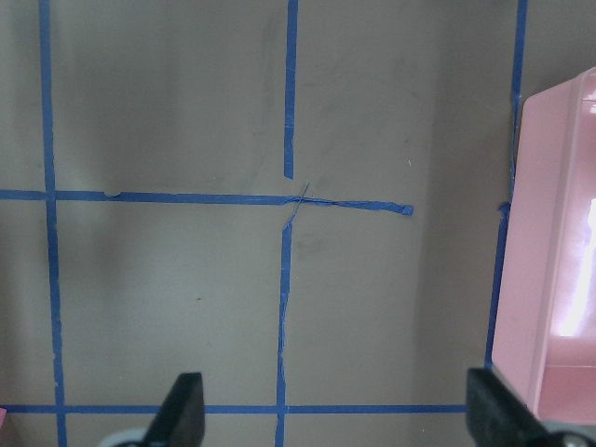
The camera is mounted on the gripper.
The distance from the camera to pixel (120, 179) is 44cm.
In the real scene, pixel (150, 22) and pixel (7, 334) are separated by 36cm, point to point.
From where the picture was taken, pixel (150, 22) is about 42cm away.
